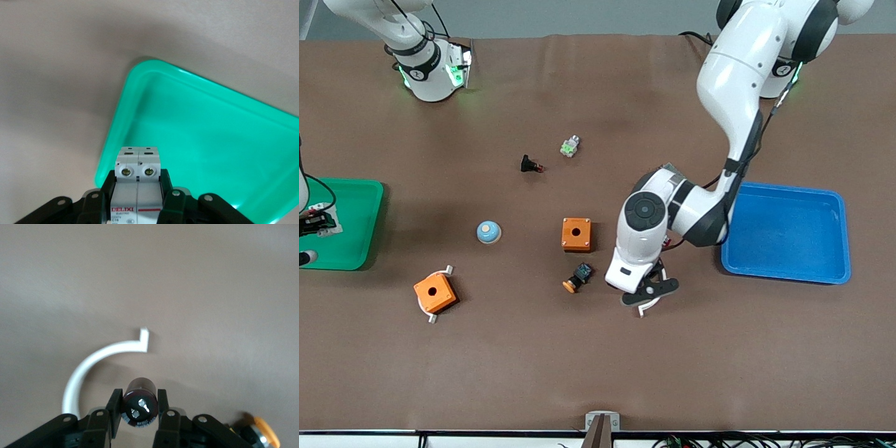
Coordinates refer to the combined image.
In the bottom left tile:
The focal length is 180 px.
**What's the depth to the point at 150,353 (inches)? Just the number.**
9.4

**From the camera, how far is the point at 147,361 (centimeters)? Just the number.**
23.8

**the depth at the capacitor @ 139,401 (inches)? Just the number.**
5.6

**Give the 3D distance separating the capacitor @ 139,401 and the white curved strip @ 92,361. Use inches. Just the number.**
3.7

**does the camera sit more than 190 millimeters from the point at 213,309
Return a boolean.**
True

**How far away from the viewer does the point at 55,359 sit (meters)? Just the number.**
0.233

